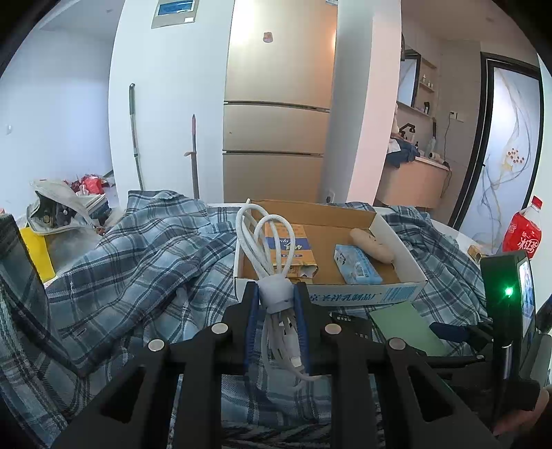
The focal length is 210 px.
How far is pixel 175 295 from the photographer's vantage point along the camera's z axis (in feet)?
0.673

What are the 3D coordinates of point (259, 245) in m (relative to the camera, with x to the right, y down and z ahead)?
(-0.010, 0.007, 0.126)

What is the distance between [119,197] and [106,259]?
1.667m

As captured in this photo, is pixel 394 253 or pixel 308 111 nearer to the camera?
pixel 394 253

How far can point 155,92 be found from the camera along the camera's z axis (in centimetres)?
104.7

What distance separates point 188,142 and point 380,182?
55.49 inches

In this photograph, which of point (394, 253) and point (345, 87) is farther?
point (345, 87)

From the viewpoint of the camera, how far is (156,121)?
1.166 m

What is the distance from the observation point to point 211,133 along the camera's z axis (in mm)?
1319

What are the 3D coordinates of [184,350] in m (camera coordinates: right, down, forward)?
(-0.033, 0.043, 0.064)

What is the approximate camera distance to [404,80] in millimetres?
1327

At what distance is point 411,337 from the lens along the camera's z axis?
182 mm

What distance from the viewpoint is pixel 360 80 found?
968mm

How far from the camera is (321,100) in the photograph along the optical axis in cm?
88.4

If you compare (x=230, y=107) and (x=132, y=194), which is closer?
(x=132, y=194)

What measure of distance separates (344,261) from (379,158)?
120.2cm

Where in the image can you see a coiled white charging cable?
(267,242)

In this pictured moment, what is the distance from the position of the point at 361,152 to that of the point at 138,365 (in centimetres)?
135.1
